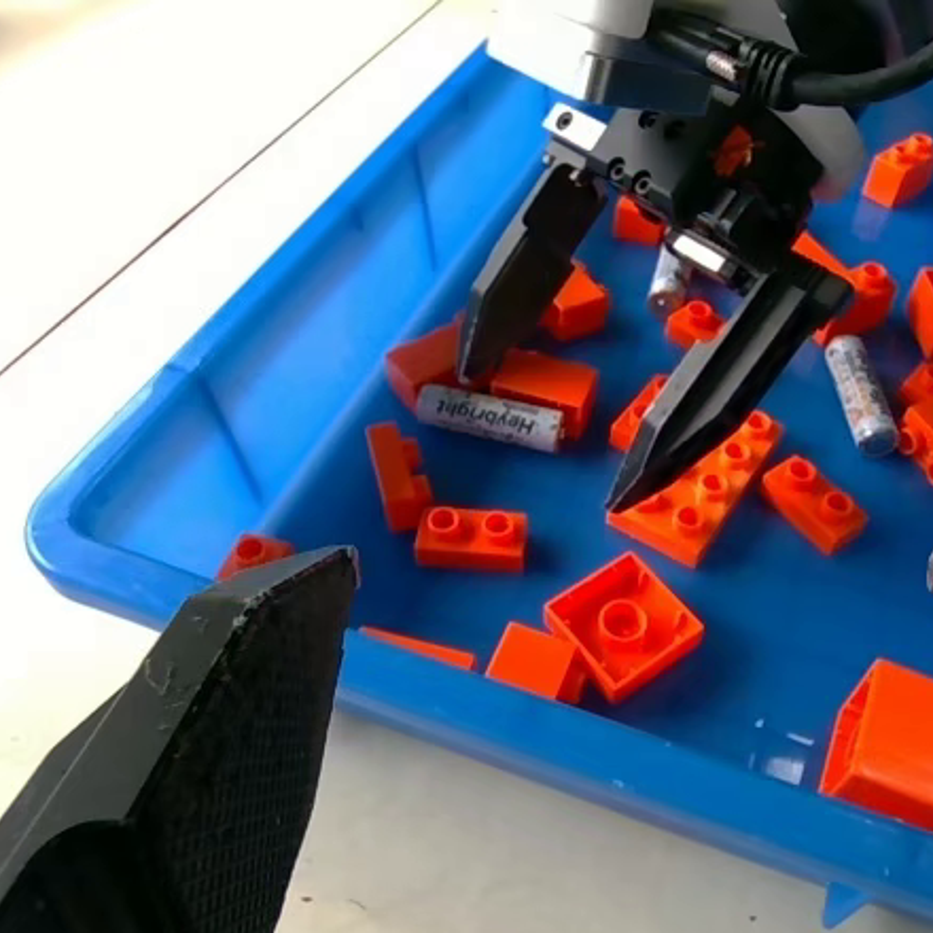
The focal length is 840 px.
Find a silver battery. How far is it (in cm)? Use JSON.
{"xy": [497, 418], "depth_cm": 24.5}
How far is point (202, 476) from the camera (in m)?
0.203
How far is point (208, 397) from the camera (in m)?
0.198
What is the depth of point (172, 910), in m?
0.060
